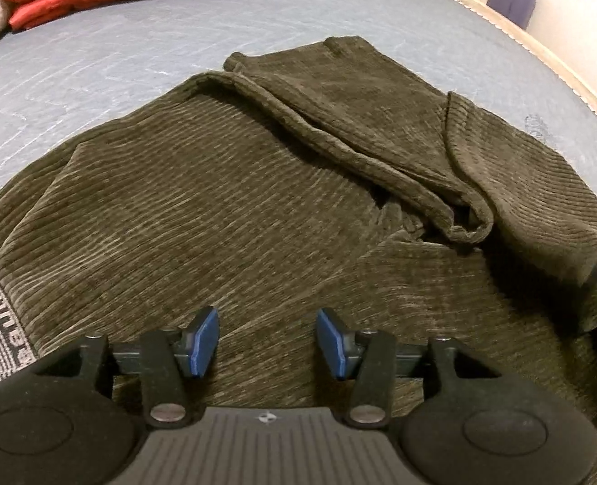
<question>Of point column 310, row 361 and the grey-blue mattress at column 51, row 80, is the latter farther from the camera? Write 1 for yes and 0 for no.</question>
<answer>1</answer>
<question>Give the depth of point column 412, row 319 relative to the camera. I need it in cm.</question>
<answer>About 20.2 cm.</answer>
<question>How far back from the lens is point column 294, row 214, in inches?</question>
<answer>9.1 in, roughly.</answer>
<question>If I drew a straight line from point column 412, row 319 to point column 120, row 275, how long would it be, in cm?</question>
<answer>Approximately 17.9 cm.</answer>
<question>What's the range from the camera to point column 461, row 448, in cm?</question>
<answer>About 4.9 cm.</answer>
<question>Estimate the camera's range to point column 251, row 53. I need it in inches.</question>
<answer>I'd estimate 15.5 in.</answer>
